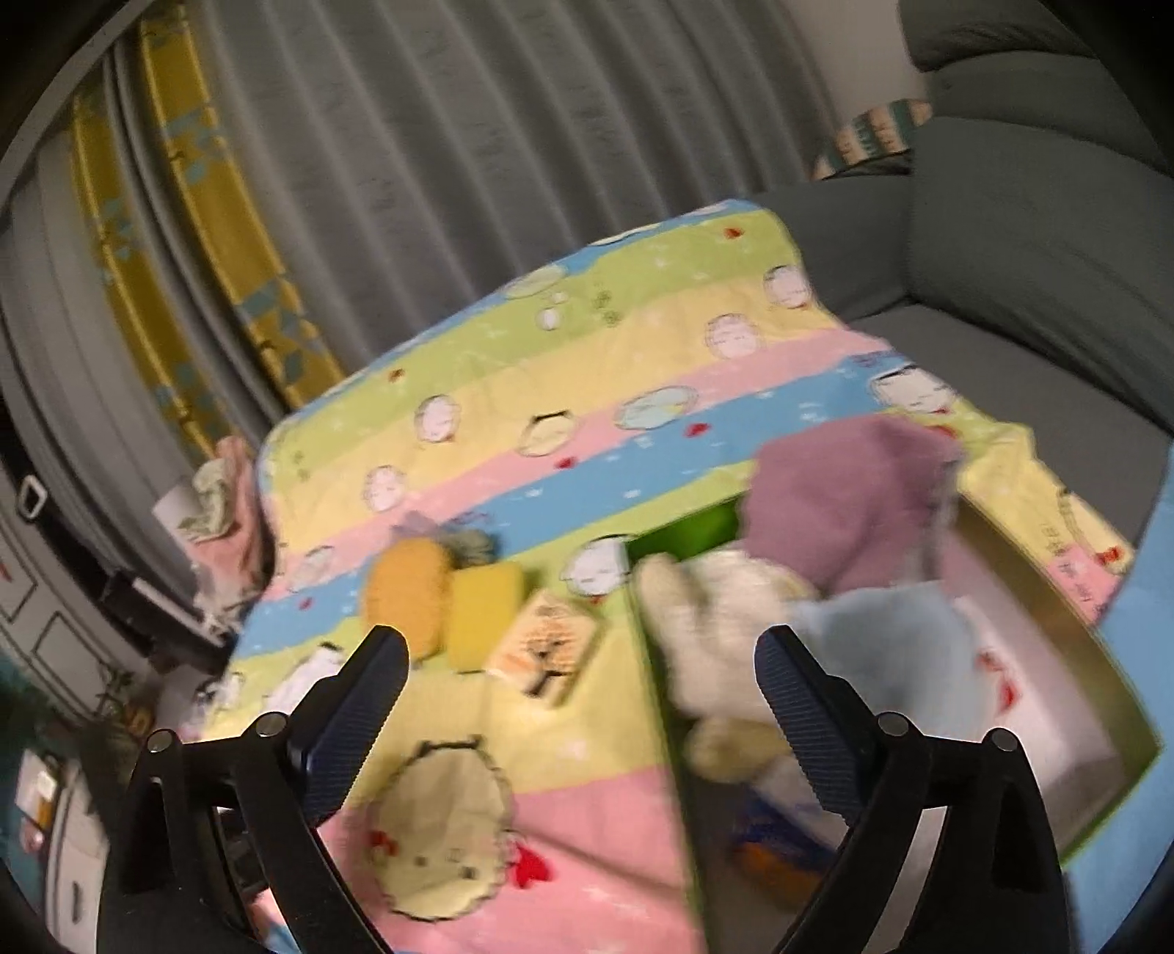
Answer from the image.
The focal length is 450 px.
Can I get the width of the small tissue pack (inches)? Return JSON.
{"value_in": 2.2}
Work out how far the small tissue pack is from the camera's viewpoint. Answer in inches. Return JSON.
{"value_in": 11.8}
